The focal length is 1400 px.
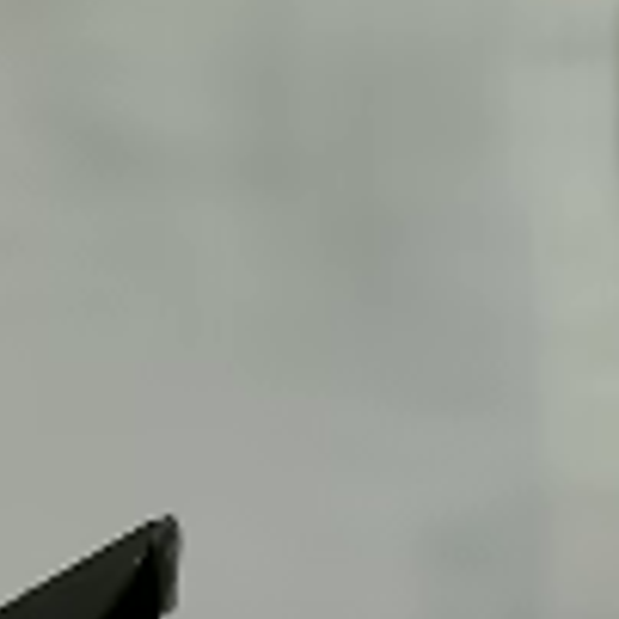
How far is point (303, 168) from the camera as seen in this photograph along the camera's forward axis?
28.8 cm

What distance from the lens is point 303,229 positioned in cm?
29.2

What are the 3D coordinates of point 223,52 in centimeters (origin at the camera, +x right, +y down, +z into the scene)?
(-1.7, -5.2, 28.4)

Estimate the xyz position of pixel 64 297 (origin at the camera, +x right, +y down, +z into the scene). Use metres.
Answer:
(-0.054, -0.003, 0.311)

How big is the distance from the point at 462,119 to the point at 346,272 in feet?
0.135

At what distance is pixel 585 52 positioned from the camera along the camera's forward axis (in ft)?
0.862

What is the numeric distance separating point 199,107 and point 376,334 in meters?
0.060

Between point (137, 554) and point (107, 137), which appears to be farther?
point (107, 137)

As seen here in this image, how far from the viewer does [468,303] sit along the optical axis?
0.938ft

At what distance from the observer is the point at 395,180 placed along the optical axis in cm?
28.4

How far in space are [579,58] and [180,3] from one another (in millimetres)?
80

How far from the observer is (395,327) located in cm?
29.3

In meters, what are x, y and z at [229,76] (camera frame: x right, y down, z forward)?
(-0.016, -0.047, 0.286)

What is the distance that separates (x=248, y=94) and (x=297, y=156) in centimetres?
1.6

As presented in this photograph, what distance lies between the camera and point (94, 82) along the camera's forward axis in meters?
0.294

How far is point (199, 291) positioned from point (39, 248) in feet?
0.122

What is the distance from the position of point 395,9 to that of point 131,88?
0.189 ft

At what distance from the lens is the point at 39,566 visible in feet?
1.108

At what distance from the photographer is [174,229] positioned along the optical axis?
11.78 inches
